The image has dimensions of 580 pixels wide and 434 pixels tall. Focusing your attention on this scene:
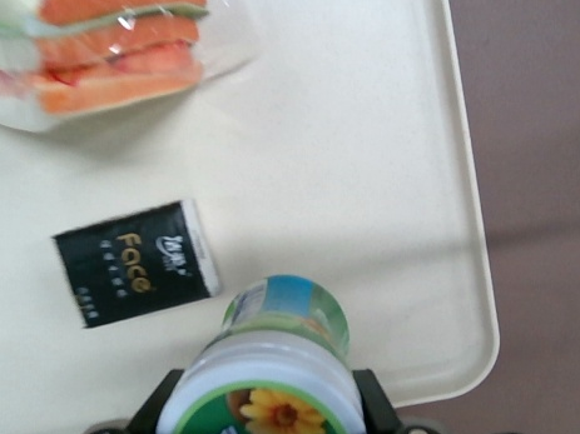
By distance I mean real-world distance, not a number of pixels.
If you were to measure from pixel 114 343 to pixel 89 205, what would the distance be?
86 millimetres

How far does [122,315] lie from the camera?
0.274 metres

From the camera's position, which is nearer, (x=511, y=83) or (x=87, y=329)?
(x=511, y=83)

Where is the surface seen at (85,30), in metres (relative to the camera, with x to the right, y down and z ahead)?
(-0.084, -0.077, 0.202)

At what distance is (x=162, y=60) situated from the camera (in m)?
0.234

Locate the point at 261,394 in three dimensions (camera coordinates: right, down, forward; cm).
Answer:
(-0.7, 4.2, 11.4)

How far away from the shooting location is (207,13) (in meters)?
0.261

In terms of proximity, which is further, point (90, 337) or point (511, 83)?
point (90, 337)

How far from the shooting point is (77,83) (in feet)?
0.653

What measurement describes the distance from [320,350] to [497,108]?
0.198m

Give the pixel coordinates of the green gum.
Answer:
(264, 419)

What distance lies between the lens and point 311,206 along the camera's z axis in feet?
0.907

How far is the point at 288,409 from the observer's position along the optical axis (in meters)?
0.114

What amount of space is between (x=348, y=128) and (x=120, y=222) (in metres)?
0.136

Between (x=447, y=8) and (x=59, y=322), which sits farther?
(x=59, y=322)

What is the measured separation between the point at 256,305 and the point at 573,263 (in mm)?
208

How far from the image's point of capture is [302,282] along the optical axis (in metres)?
0.184

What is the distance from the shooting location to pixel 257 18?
0.262 meters
